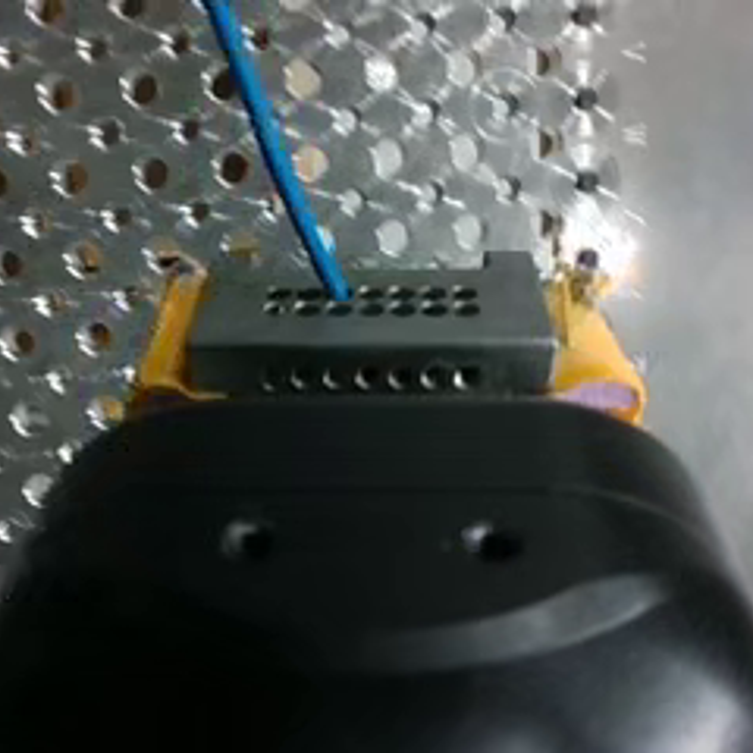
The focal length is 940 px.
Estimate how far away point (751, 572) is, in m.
0.271
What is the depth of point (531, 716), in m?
0.062
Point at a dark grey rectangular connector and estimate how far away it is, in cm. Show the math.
Pixel: (437, 331)
Endpoints: (196, 323), (550, 323)
Span in pixels = 550 - 196 = 354 px
Physical span ≈ 4.1 cm
Distance = focal length * physical span / span in pixels = 940 * 4.1 / 354 = 10.9 cm
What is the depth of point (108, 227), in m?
0.239
